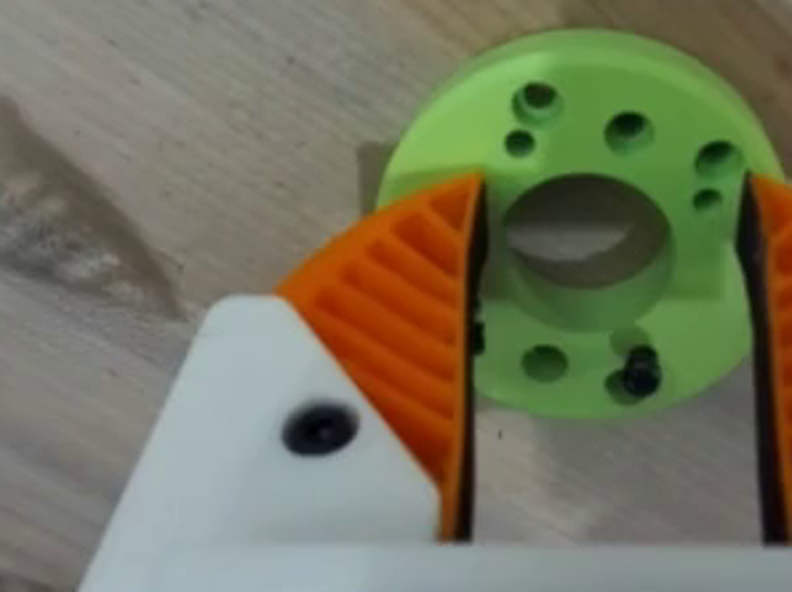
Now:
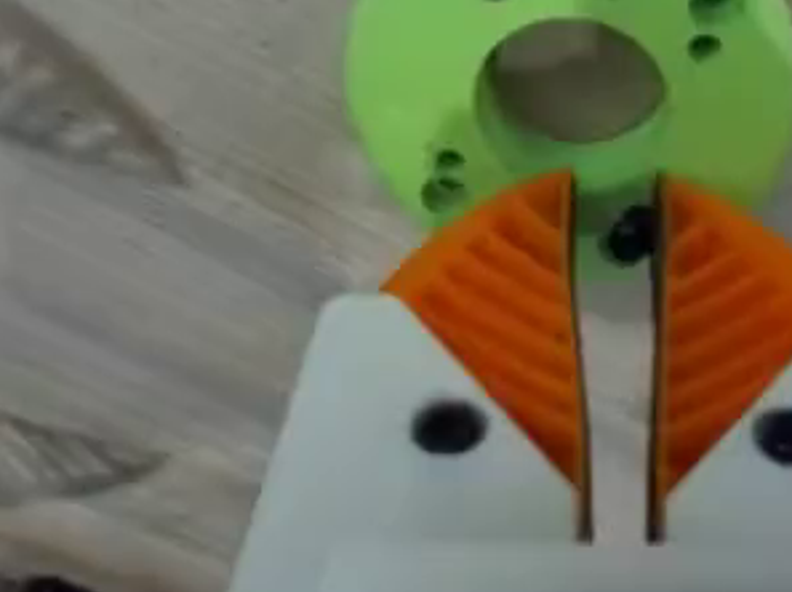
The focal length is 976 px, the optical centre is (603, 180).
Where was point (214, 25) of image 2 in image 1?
[233, 165]
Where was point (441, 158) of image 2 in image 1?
hidden
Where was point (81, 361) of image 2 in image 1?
[42, 497]
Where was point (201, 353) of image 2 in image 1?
hidden
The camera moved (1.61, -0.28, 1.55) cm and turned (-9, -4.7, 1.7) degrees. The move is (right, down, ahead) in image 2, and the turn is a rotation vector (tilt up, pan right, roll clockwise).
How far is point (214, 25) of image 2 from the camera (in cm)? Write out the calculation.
Same point in image 1: (233, 165)
Lens distortion: small
Corrected for the turn = (233, 165) rotated by (9, 4.7, -1.7) degrees = (315, 22)
Parallax in x = 315 - 214 = 101 px
Pixels from centre = 315 - 603 = -288 px
Depth = (focal length × move right - pixels from centre × move ahead) / parallax = (976 × 1.61 - (-288) × 1.55) / 101 = (1571.36 - (-446.4)) / 101 = 2017.76 / 101 = 20.0 cm
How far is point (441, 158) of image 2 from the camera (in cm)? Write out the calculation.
Same point in image 1: hidden, so can't triangulate
Depth by eye ≈ 19.7 cm
